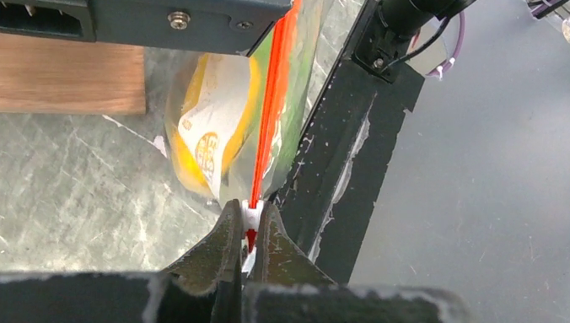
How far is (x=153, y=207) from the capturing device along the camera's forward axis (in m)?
0.351

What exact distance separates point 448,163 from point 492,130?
0.114m

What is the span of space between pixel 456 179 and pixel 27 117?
513 millimetres

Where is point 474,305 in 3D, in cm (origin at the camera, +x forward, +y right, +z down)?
(46.8, 24.2, 18.5)

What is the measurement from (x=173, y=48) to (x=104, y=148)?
0.259 metres

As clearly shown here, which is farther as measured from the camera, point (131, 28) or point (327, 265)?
point (327, 265)

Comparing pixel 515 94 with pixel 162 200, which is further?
pixel 515 94

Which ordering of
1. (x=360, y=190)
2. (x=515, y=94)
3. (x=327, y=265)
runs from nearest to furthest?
(x=327, y=265) → (x=360, y=190) → (x=515, y=94)

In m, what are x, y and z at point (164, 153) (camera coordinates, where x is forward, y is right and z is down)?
(0.368, -0.124, -0.008)

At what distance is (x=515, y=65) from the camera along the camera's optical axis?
62.6cm

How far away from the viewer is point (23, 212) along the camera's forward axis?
307mm

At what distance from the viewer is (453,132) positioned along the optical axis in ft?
1.734

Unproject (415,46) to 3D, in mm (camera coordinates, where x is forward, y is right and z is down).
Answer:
(543, 191, -168)

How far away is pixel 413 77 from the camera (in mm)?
525

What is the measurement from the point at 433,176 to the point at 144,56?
1.279 feet

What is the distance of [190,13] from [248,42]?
2.7cm

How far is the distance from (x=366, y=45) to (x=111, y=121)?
0.335m

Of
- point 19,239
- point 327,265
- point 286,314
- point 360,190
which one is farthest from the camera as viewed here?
point 360,190

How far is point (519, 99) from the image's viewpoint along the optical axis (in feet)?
1.995

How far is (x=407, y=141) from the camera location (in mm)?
491

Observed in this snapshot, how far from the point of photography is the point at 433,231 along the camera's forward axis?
472 millimetres

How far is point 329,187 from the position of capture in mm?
427

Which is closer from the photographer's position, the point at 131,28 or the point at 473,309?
the point at 131,28
